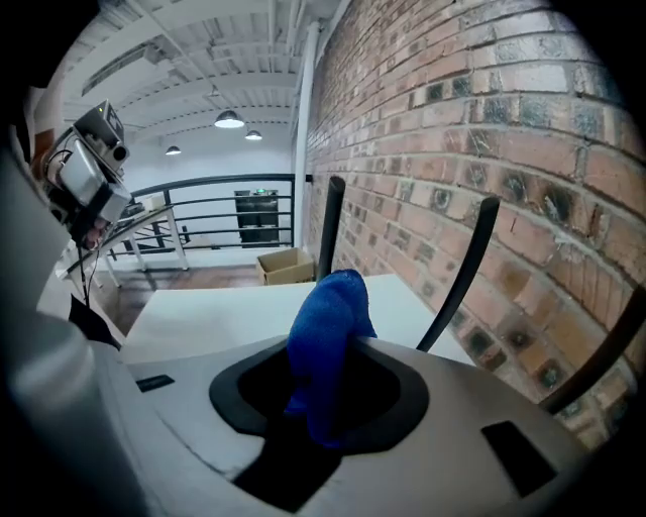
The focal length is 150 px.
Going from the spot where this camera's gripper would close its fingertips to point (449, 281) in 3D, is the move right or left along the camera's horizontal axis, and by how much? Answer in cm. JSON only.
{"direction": "right", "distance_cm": 24.8}

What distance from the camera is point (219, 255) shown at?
151.5 centimetres

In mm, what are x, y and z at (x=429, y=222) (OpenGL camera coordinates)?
(226, 75, -282)

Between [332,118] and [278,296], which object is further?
[332,118]

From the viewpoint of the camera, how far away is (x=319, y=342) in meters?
0.078

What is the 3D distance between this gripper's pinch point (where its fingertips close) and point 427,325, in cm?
26.1

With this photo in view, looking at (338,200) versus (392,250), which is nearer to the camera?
(338,200)

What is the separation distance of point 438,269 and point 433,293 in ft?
0.175

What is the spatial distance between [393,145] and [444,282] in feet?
1.252

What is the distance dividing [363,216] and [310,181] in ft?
3.849

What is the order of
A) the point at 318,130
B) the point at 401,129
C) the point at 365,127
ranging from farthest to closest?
the point at 318,130 → the point at 365,127 → the point at 401,129

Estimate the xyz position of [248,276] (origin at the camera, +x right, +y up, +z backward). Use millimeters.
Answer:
(-779, -193, -1496)

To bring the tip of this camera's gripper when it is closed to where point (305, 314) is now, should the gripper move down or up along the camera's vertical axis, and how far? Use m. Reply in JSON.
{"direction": "up", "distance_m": 0.018}

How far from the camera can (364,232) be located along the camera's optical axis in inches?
21.72

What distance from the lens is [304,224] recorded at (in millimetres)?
1960

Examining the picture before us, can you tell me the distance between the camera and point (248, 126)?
11.421ft

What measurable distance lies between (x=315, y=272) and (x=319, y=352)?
1.316 meters

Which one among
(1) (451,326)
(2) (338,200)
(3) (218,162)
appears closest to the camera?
(2) (338,200)

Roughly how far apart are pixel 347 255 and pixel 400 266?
348mm

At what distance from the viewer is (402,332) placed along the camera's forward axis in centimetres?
23.3

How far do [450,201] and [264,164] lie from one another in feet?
17.653

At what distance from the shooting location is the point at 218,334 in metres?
0.201

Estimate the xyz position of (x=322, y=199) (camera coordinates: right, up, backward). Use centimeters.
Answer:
(-0.5, 44.9, -112.5)

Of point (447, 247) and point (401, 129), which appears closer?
point (447, 247)

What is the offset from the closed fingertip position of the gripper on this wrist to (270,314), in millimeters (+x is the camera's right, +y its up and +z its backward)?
(-86, -47, -144)

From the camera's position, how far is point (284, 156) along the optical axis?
4.382 metres

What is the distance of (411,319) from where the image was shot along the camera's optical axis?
0.259m
